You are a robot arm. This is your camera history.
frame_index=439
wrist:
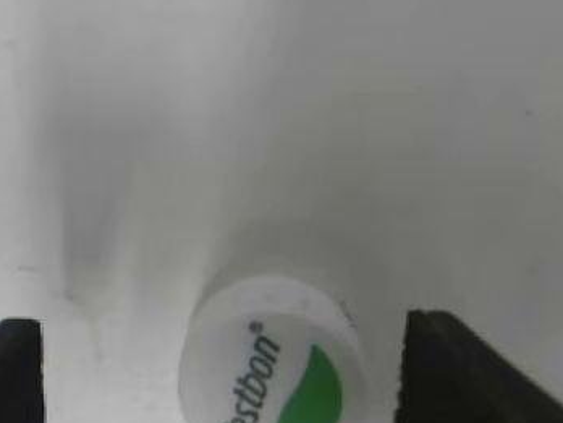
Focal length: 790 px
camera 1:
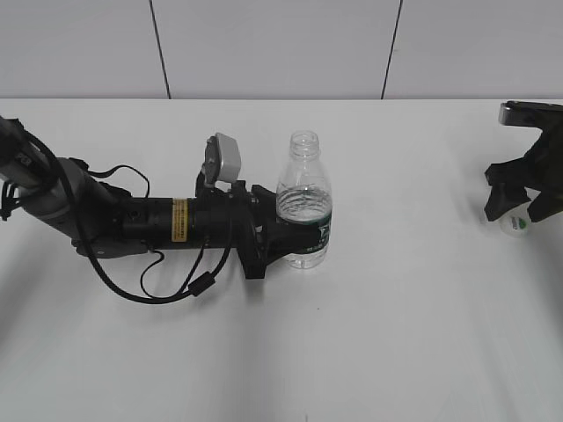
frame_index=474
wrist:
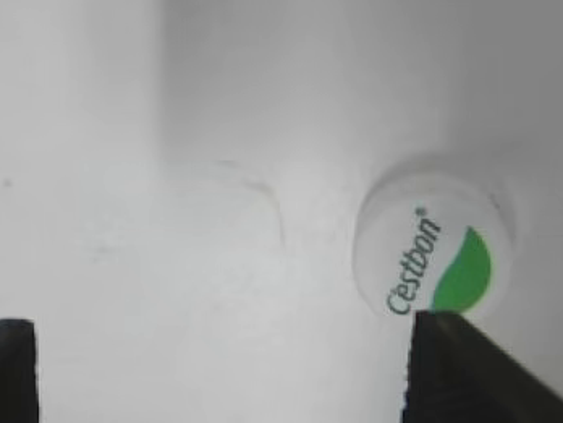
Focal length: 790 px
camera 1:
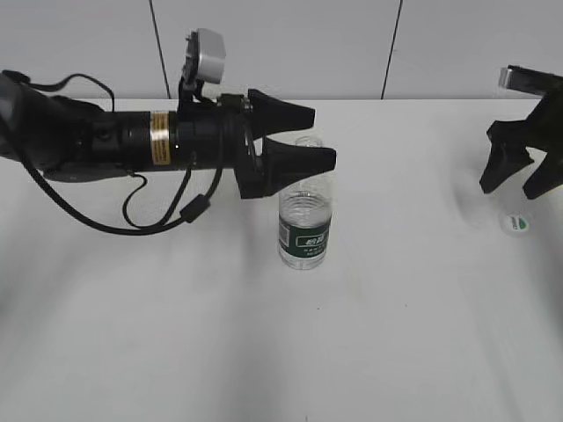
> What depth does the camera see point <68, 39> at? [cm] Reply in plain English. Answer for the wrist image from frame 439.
The distance between the lens and point <68, 39> is 12.1 centimeters.
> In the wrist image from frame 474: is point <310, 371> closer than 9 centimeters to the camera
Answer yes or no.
no
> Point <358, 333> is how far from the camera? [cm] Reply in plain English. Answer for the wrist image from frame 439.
The depth of point <358, 333> is 13.2 centimeters.
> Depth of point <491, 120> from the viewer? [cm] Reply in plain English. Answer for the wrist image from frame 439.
The estimated depth of point <491, 120> from the camera is 12.1 centimeters.
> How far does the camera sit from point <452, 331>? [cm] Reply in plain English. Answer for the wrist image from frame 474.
Along the camera's viewing axis, point <452, 331> is 11.0 centimeters out.
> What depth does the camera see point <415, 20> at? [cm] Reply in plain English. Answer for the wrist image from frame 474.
Judging by eye, point <415, 20> is 14.6 centimeters from the camera.
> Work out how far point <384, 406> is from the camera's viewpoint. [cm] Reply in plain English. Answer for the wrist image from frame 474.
Judging by eye, point <384, 406> is 17.8 centimeters from the camera.
